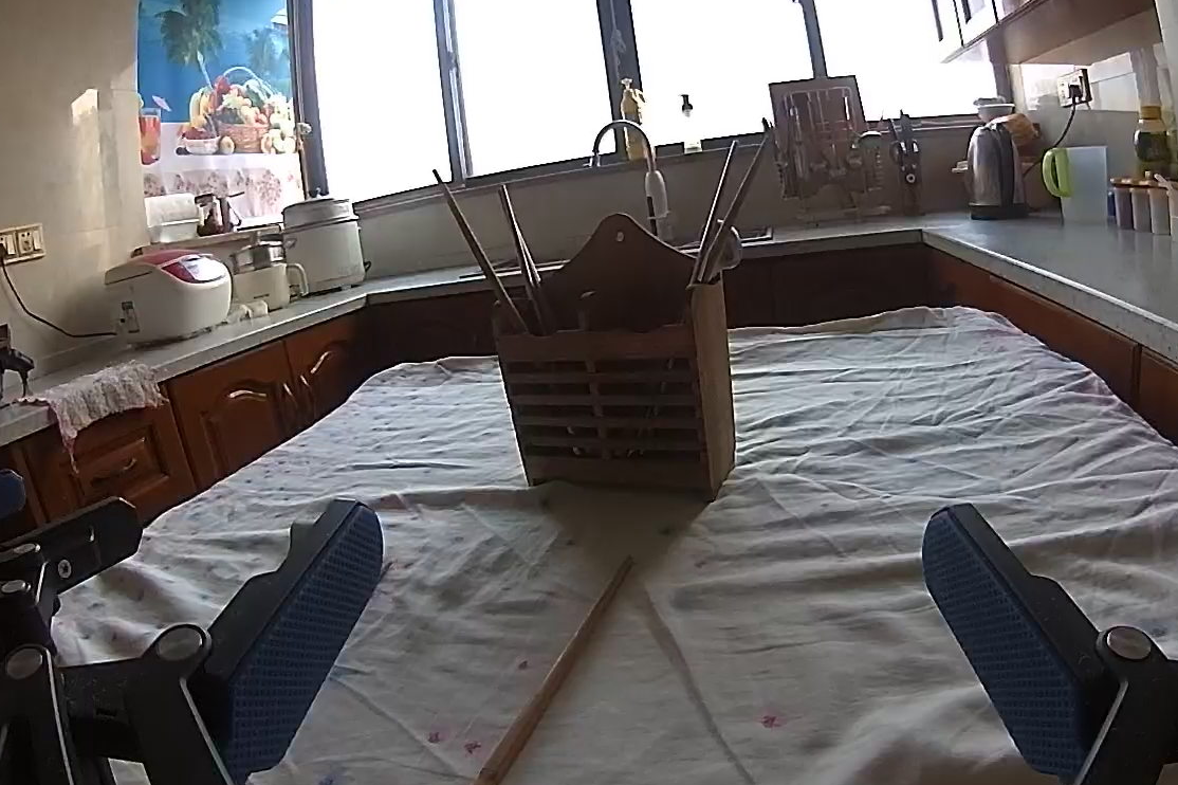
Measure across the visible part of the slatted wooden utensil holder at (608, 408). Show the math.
Physical size ≈ 18.4 cm
Edges: (601, 225), (623, 484)
Size in the image = √((623 - 601)² + (484 - 225)²) = 260 px
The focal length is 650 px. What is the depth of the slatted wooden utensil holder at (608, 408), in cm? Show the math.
Depth = focal length · physical size / size in the image = 650 · 18.4 / 260 = 46.0 cm
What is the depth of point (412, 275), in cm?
207.1
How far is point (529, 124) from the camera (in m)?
2.267
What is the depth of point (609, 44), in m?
2.127
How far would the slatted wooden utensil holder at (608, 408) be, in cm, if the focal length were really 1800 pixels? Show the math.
Depth = focal length · physical size / size in the image = 1800 · 18.4 / 260 = 127.4 cm
